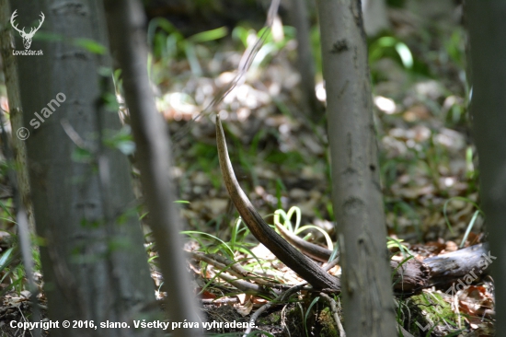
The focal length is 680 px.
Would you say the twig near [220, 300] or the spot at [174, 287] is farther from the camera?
The twig near [220, 300]
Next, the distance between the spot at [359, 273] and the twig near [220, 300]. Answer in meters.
0.408 m
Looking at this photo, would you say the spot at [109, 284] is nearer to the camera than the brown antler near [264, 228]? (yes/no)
Yes
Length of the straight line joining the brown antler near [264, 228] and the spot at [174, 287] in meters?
0.380 m
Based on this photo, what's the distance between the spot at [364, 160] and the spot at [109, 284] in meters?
0.403 m
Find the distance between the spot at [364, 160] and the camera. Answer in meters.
0.972 m
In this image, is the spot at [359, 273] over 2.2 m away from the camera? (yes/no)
No
